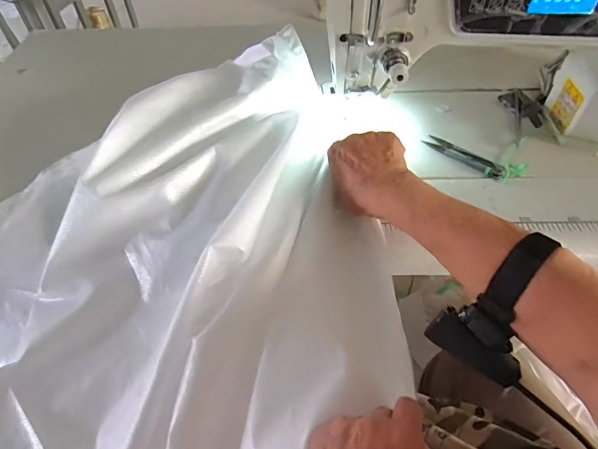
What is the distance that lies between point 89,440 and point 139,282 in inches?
5.51

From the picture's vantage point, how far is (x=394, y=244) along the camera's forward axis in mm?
403

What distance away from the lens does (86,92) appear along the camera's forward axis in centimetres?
68.2

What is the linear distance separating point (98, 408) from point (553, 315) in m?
0.362

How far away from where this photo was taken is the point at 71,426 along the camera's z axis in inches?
12.93

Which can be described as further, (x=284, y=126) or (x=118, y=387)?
(x=284, y=126)

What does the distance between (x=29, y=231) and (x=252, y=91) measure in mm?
275

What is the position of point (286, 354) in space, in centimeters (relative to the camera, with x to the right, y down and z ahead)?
(-1.0, 10.3, 31.1)

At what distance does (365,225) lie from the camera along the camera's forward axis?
39.2 centimetres

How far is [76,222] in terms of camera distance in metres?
0.383

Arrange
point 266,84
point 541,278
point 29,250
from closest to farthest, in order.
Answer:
point 541,278
point 29,250
point 266,84

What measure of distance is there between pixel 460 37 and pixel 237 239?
278 mm

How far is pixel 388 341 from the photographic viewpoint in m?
0.321

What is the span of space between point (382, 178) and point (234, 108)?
0.619ft

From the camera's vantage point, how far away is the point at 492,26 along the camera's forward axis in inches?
13.93

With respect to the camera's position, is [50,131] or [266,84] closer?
[266,84]

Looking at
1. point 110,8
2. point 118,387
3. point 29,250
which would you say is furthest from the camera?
point 110,8

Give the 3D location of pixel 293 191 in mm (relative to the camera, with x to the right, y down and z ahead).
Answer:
(-5, -33, 396)

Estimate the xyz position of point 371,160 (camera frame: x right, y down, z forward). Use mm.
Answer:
(70, -62, 381)

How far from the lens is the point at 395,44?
37.7 centimetres

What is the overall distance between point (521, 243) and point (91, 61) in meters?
0.709

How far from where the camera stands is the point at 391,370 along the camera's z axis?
0.311m

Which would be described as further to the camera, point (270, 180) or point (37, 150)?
point (37, 150)
